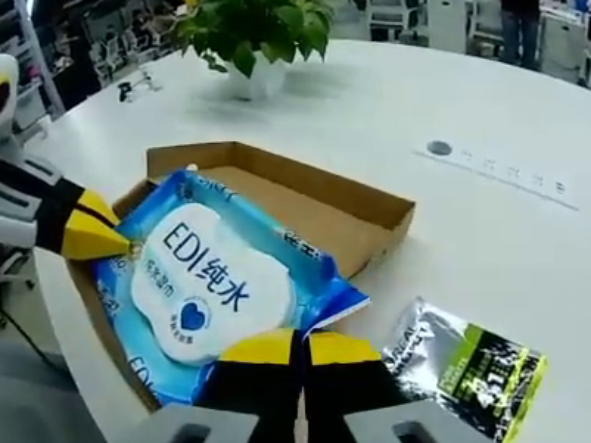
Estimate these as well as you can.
Find the depth of the point at <403, 27>. Approximately 260 centimetres
What's the 3D distance the point at <320, 74> to the point at <329, 153>? Approximately 40 centimetres
The point at <81, 373> to the point at <491, 209>, how far? Approximately 56 centimetres
camera to the point at <81, 373> distance pls Approximately 28 centimetres
the depth at the point at <491, 209>? Approximately 35 centimetres
need distance the point at <386, 134> to the point at <403, 27> Approximately 293 centimetres
